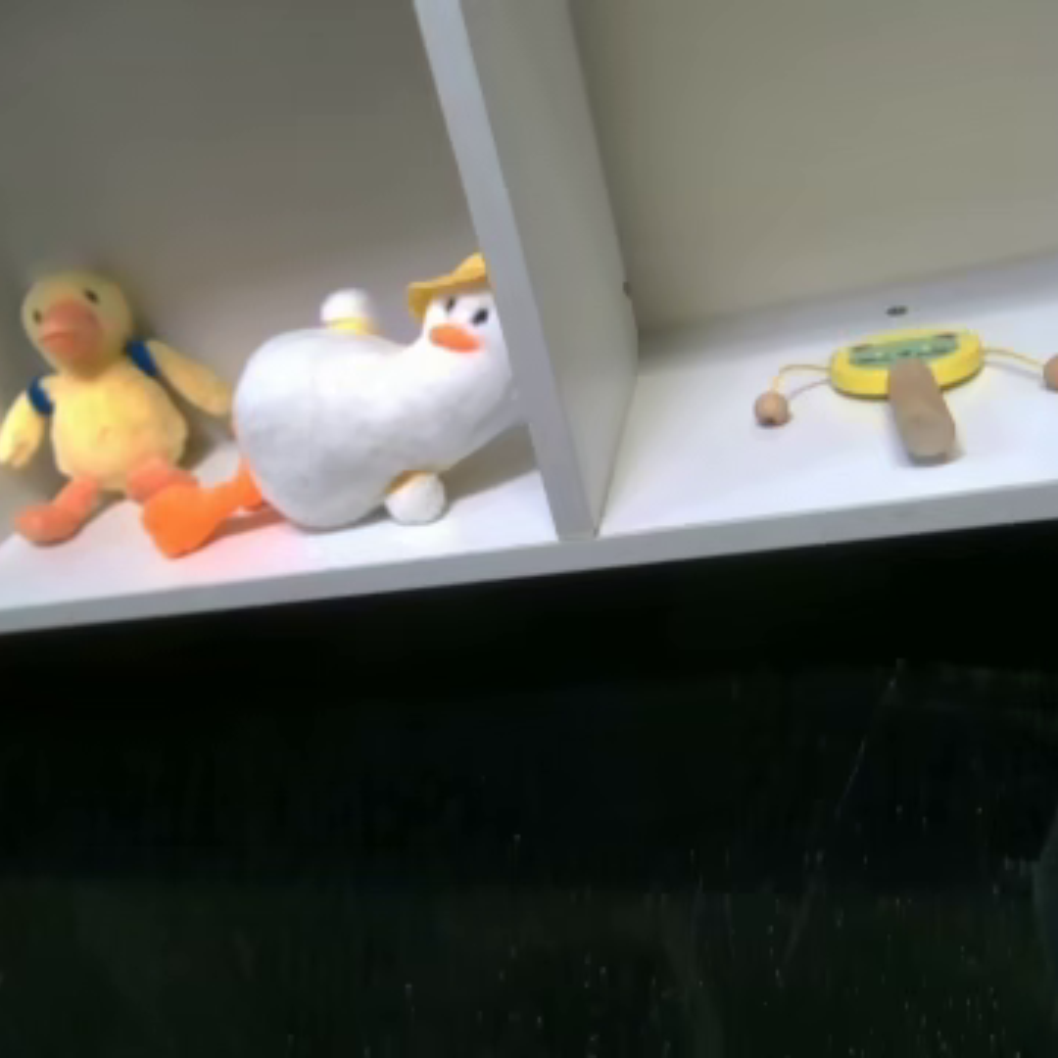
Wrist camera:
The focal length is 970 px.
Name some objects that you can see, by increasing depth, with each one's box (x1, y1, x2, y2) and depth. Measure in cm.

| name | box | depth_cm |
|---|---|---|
| white plush duck | [144, 256, 514, 555] | 34.8 |
| orange toy | [144, 464, 264, 558] | 40.3 |

